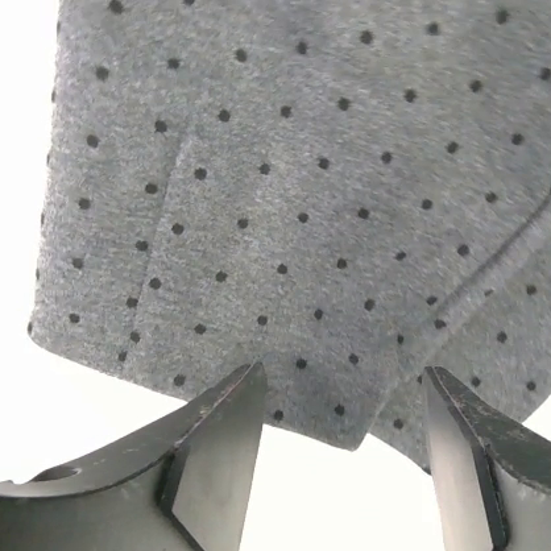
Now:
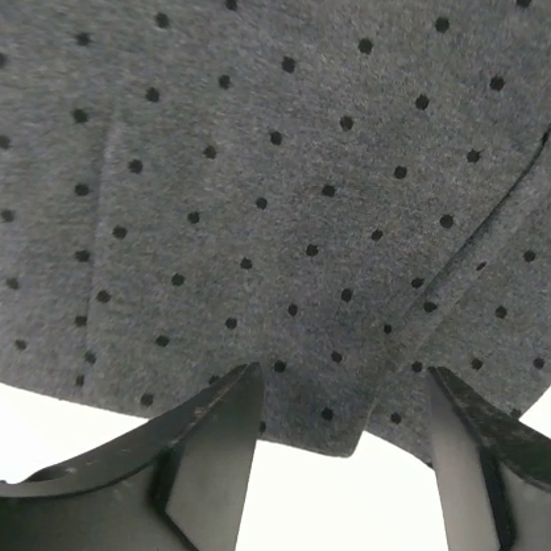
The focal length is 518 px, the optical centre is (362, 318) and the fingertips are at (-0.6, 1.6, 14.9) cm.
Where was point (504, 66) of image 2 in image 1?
[524, 126]
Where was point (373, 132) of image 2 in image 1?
[408, 168]
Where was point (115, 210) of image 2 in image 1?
[177, 209]
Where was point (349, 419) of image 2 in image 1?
[359, 416]
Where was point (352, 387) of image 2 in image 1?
[364, 387]
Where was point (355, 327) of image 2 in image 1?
[373, 333]
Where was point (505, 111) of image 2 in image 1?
[521, 162]
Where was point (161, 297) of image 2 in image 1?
[205, 290]
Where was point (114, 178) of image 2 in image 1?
[180, 182]
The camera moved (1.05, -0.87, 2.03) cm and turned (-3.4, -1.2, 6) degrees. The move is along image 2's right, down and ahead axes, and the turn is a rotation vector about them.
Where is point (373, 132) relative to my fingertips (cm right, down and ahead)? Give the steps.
Same point in image 1: (408, 168)
Lens distortion: small
Without the rotation = (408, 168) rotated by (3.4, 1.2, -6) degrees = (402, 129)
Disparity in x = 402 − 373 = 29 px
Pixels from centre = 402 − 362 = 40 px
Depth = (focal length × move right − pixels from centre × move ahead) ÷ disparity = (518 × 1.05 − 40 × 2.03) ÷ 29 = (543.9 − 81.2) ÷ 29 = 462.7 ÷ 29 = 16.0 cm
Right of the camera = (x − centre x) × depth ÷ focal length = (373 − 362) × 16.0 ÷ 518 = 0.3 cm
Down from the camera = (y − centre y) × depth ÷ focal length = (132 − 318) × 16.0 ÷ 518 = -5.7 cm
From the fingertips = (right, down, depth) − fingertips = (0.3, -5.7, 16.0) − (-0.6, 1.6, 14.9) = (0.9, -7.3, 1.1) cm
Would closing now pinch that exact spot? no
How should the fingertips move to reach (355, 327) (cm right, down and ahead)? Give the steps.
Same point in image 1: (373, 333)
Lens distortion: small
Without the rotation = (373, 333) rotated by (3.4, 1.2, -6) degrees = (384, 301)
Disparity in x = 384 − 355 = 29 px
Pixels from centre = 384 − 362 = 22 px
Depth = (focal length × move right − pixels from centre × move ahead) ÷ disparity = (518 × 1.05 − 22 × 2.03) ÷ 29 = (543.9 − 44.66) ÷ 29 = 499.24 ÷ 29 = 17.2 cm
Right of the camera = (x − centre x) × depth ÷ focal length = (355 − 362) × 17.2 ÷ 518 = -0.2 cm
Down from the camera = (y − centre y) × depth ÷ focal length = (327 − 318) × 17.2 ÷ 518 = 0.3 cm
From the fingertips = (right, down, depth) − fingertips = (-0.2, 0.3, 17.2) − (-0.6, 1.6, 14.9) = (0.4, -1.3, 2.3) cm
Would closing now pinch that exact spot? no
